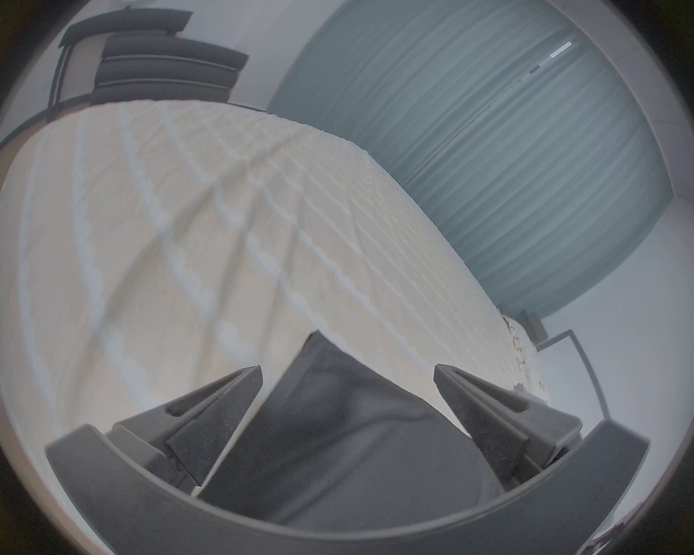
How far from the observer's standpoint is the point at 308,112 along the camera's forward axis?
53.80 inches

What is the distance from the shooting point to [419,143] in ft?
3.716

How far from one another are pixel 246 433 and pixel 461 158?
162.2 cm

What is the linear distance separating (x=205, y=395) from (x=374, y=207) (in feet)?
1.705

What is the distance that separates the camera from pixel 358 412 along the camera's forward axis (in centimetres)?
15.6

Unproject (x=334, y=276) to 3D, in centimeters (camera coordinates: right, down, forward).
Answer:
(-1.5, -0.3, 24.3)

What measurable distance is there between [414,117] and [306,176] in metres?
1.326

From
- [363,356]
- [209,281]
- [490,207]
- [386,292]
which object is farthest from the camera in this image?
[490,207]

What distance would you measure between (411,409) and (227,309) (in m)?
0.230

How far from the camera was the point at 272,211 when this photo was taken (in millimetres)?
231

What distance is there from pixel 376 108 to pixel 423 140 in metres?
0.447

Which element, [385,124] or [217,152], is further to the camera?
[385,124]

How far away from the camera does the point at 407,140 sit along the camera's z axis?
1152 millimetres

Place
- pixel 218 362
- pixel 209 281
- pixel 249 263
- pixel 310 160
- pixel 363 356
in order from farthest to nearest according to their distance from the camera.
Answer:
1. pixel 310 160
2. pixel 363 356
3. pixel 249 263
4. pixel 209 281
5. pixel 218 362

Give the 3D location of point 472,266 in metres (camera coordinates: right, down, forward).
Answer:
(1.040, -0.098, 1.365)

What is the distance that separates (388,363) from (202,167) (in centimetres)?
35.5

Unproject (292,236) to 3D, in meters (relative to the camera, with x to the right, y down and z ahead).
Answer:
(-0.069, -0.053, 0.231)

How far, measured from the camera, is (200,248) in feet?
0.476

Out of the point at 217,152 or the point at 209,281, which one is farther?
the point at 217,152

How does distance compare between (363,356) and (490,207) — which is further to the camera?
(490,207)

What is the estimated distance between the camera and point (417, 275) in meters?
0.423

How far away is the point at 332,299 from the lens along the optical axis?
0.220 m

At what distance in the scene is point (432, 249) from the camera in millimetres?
649
